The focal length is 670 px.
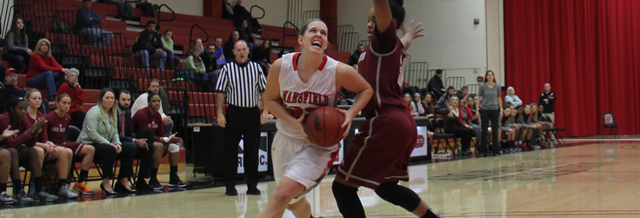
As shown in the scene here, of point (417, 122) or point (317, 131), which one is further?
point (417, 122)

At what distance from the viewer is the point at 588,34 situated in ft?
66.7

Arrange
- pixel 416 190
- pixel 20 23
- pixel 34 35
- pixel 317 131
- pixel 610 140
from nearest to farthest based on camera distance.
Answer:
pixel 317 131, pixel 416 190, pixel 20 23, pixel 34 35, pixel 610 140

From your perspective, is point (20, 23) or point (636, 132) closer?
point (20, 23)

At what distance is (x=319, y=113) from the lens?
3406 millimetres

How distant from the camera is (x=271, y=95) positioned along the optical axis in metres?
3.69

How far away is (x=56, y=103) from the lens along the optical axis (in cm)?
699

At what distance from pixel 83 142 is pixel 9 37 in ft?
12.8

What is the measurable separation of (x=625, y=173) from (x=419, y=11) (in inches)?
459

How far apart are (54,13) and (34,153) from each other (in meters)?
6.82

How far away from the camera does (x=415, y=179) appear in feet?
27.3

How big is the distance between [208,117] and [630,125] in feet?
46.6

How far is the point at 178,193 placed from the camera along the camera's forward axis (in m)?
7.18

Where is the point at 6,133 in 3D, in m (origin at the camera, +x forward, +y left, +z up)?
(6.24, 2.90, -0.23)

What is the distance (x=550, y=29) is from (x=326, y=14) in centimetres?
676

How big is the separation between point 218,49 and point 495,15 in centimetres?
920

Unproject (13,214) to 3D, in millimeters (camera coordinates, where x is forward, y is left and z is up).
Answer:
(5520, 2507, -868)

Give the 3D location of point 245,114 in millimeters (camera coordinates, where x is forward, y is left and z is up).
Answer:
(6773, 746, -52)

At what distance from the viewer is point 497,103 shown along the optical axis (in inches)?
501

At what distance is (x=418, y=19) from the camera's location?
19547 mm

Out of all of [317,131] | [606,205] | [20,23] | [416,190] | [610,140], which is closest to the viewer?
[317,131]

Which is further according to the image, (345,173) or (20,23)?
(20,23)

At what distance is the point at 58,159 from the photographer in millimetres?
6730
